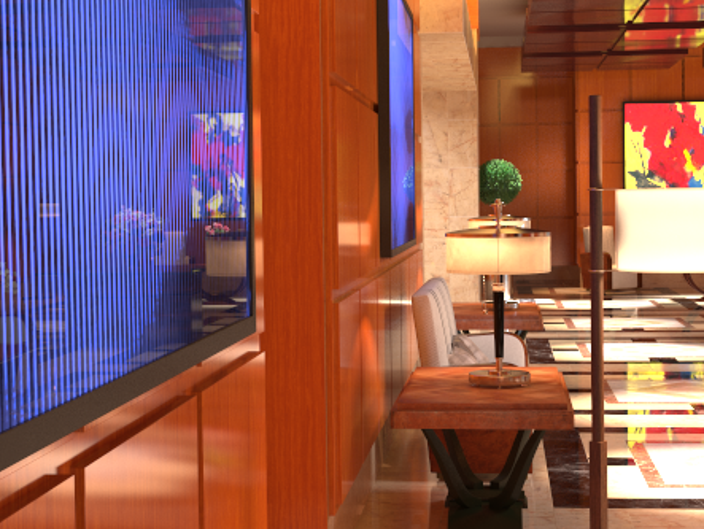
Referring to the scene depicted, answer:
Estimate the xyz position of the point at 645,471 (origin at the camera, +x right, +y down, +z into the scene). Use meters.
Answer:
(1.51, 1.06, 7.30)

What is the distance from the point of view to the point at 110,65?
1988mm

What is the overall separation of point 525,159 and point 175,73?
21986 millimetres

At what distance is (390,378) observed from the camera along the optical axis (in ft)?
24.6

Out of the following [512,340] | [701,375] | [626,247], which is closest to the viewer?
[626,247]

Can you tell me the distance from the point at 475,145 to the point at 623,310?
9.03 ft

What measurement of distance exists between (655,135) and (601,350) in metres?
18.8

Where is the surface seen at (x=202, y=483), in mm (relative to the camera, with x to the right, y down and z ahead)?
(-300, 440, 2831)

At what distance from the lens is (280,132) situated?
5.12 meters

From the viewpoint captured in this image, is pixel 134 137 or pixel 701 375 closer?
pixel 134 137

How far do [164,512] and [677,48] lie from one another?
16350 millimetres

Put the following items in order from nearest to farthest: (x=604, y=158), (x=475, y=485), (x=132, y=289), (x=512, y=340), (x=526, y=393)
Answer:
(x=132, y=289) → (x=526, y=393) → (x=475, y=485) → (x=512, y=340) → (x=604, y=158)

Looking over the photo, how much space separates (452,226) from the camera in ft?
57.0

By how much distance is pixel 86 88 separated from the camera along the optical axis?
1.87 metres

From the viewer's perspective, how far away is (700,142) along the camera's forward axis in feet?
70.7

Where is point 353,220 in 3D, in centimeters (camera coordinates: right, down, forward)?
(1, -18, 574)

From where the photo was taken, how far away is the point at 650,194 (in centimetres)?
324

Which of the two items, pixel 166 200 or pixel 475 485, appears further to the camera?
pixel 475 485

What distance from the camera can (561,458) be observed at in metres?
7.68

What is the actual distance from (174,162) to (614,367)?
970 centimetres

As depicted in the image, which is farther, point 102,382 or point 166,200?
point 166,200

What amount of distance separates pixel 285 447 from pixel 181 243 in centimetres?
284

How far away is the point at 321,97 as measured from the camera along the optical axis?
513 cm
